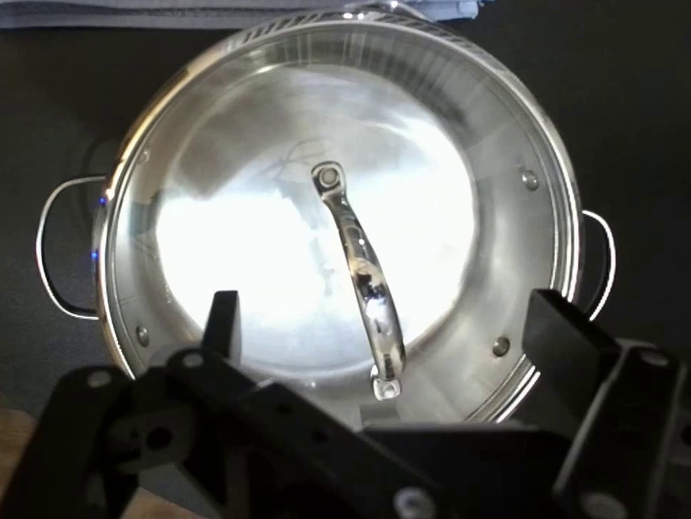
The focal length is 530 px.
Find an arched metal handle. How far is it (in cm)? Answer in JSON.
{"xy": [366, 281], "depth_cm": 20.6}
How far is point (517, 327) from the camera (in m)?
0.323
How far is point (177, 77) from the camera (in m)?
0.237
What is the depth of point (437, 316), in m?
0.394
